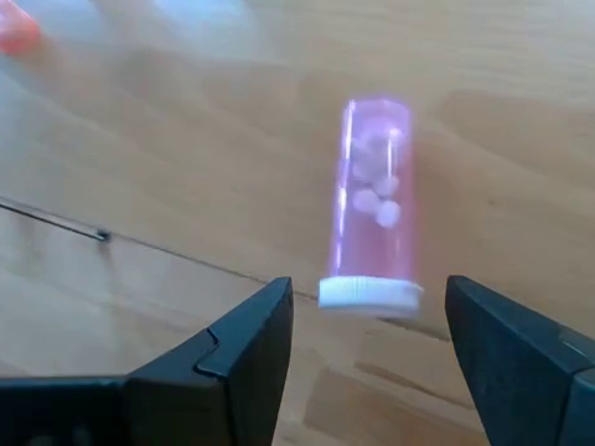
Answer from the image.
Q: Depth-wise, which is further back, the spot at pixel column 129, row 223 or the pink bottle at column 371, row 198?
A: The spot at pixel column 129, row 223 is more distant.
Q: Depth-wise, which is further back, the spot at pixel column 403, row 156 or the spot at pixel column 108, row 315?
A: The spot at pixel column 108, row 315 is more distant.
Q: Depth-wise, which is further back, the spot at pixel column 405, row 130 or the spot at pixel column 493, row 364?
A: The spot at pixel column 405, row 130 is more distant.
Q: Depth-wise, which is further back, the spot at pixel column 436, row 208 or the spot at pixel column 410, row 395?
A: The spot at pixel column 410, row 395 is more distant.
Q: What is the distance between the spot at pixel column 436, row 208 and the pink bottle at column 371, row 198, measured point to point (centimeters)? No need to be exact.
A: Just about 2 centimeters.
